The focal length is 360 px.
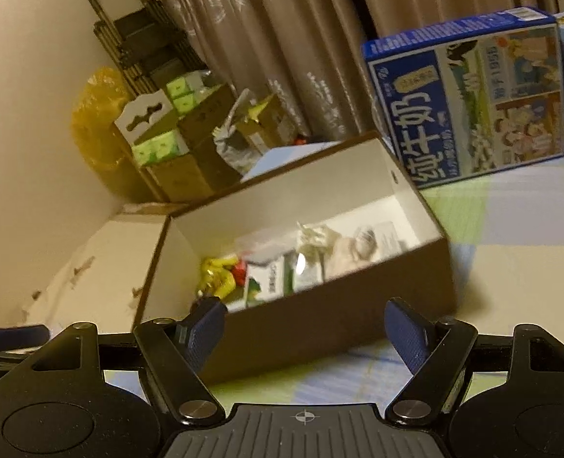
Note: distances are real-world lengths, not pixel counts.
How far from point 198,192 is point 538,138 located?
47.22 inches

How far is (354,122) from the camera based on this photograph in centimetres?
170.9

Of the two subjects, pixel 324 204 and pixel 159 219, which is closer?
pixel 324 204

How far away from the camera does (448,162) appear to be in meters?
0.492

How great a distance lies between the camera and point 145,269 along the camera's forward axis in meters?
1.243

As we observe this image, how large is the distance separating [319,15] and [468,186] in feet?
4.119

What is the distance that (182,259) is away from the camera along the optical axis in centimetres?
53.9

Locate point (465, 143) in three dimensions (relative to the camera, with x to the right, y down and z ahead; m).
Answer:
(0.259, -0.121, 0.464)

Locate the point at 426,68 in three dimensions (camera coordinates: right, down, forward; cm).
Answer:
(18.0, -20.2, 40.5)

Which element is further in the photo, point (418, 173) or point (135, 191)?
point (135, 191)

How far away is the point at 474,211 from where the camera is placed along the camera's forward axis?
0.453 metres

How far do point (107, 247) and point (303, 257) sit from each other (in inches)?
51.21

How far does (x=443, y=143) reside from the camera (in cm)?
47.3

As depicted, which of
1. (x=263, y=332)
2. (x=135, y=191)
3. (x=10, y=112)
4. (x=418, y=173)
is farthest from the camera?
(x=135, y=191)

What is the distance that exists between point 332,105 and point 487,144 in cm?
131.7

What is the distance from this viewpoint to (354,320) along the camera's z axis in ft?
1.146

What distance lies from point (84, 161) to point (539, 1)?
81.32 inches

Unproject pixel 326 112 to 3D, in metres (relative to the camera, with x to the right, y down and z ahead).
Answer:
(0.215, -0.571, 1.727)

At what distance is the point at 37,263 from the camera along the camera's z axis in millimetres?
1439

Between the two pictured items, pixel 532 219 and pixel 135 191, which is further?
pixel 135 191

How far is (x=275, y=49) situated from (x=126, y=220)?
42.62 inches

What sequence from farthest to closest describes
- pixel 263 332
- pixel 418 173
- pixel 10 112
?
pixel 10 112 → pixel 418 173 → pixel 263 332

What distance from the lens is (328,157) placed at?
50.5 centimetres
